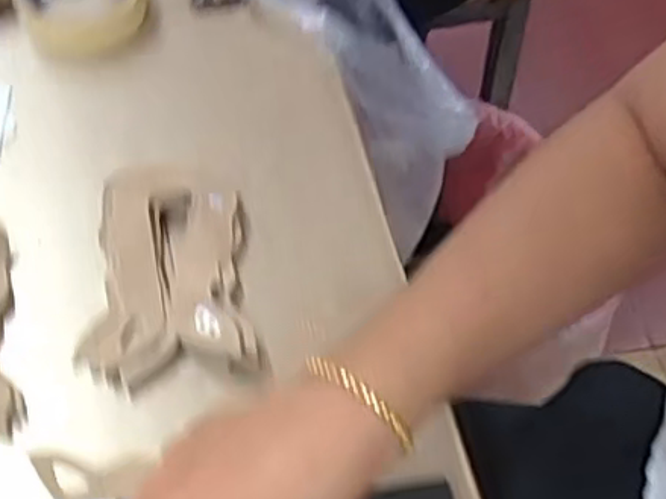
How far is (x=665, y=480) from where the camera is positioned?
0.408m

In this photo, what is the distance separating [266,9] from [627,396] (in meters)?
0.328

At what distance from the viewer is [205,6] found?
0.589m

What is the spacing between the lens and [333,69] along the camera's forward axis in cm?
57.5

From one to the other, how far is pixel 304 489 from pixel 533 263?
133mm

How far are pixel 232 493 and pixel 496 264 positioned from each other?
5.61 inches

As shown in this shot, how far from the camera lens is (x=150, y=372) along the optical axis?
0.429m

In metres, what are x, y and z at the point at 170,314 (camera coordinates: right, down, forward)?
(-0.085, 0.034, 0.437)

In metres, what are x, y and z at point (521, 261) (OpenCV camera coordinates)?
(0.073, 0.006, 0.363)

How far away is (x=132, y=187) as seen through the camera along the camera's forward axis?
47.2 centimetres

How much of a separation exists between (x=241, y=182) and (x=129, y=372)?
6.32 inches

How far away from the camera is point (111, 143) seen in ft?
1.821

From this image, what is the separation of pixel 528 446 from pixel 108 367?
0.244 m

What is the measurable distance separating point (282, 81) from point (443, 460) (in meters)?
0.279

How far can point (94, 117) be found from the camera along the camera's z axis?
1.803 feet

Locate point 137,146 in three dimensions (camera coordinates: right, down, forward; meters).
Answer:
(-0.131, -0.068, 0.559)

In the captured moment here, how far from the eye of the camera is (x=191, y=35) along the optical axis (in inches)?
22.76

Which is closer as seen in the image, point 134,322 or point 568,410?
point 134,322

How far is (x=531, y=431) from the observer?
1.706 feet
